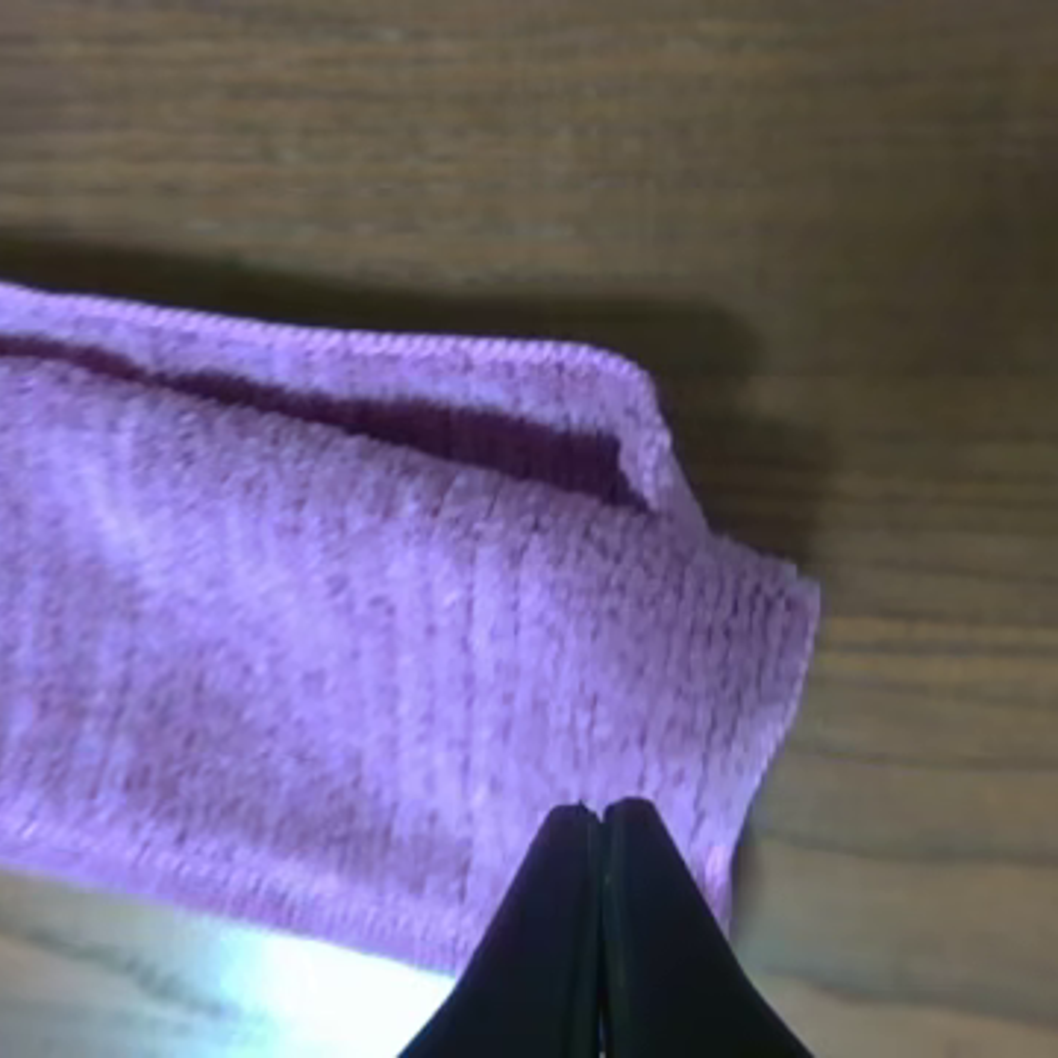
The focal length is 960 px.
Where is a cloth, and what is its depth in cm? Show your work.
Location: (180, 606)
Endpoints: (185, 902), (249, 321)
Size in pixels = √((249 − 185)² + (902 − 321)²) = 585 px
Actual size ≈ 10.4 cm
Distance from the camera = focal length × actual size ÷ size in pixels = 960 × 10.4 ÷ 585 = 17.1 cm
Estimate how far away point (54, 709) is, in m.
0.172
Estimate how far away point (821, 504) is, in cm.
16.4
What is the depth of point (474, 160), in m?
0.170
